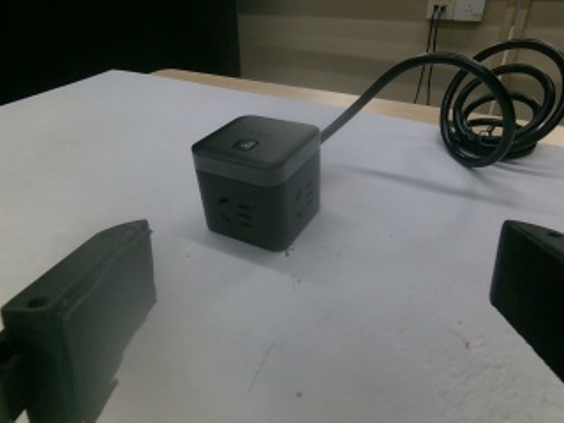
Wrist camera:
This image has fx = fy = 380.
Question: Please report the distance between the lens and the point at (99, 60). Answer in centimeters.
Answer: Close to 83.6 centimeters.

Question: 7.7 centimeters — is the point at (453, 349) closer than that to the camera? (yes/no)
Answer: no

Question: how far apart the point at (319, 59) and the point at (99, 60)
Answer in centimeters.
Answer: My estimate is 88.7 centimeters.

